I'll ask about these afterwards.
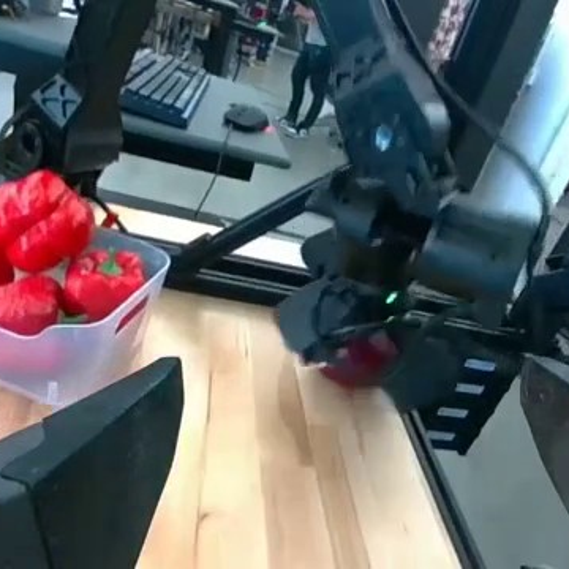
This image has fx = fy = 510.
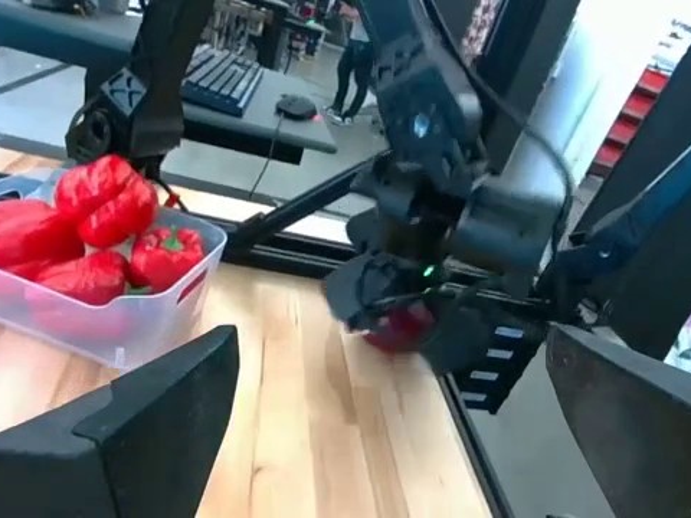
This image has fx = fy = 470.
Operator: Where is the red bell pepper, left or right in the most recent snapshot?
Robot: left
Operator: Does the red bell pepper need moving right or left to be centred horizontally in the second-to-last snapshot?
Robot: right
